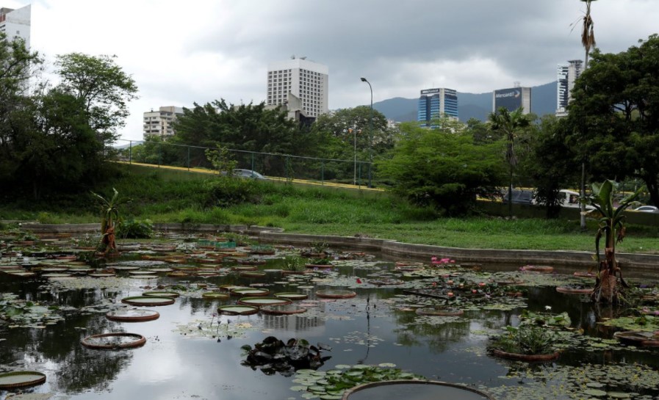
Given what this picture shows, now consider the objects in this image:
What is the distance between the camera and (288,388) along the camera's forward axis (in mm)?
5000

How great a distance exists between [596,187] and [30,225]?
2155 centimetres

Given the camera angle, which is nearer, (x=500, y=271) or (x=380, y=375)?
(x=380, y=375)

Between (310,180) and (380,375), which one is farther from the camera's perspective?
(310,180)

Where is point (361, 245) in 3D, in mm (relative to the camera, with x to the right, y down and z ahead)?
(1010, 1456, 19375)

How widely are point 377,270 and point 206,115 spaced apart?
40.3 meters

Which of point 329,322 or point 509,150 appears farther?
point 509,150

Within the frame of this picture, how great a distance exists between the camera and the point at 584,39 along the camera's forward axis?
25.7m

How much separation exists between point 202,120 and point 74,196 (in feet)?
63.0

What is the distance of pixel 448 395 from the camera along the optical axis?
4645mm

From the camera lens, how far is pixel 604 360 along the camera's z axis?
600cm

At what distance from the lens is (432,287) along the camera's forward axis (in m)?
10.3

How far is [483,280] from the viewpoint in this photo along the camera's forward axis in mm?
11430

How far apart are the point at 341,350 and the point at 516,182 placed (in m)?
27.0

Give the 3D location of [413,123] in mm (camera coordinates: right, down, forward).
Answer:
(4354, -3938, 31234)

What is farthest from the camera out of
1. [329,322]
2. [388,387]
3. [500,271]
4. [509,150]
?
[509,150]

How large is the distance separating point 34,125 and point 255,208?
11.5 m

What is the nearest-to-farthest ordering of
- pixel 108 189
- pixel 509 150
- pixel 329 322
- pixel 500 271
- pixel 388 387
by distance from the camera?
1. pixel 388 387
2. pixel 329 322
3. pixel 500 271
4. pixel 509 150
5. pixel 108 189

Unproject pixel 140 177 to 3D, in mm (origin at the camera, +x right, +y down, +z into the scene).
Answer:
(-10952, -1321, 35156)

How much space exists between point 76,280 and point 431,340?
677cm

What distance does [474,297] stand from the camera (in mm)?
9492

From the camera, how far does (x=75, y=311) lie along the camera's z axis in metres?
8.02

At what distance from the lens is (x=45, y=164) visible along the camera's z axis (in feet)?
97.3
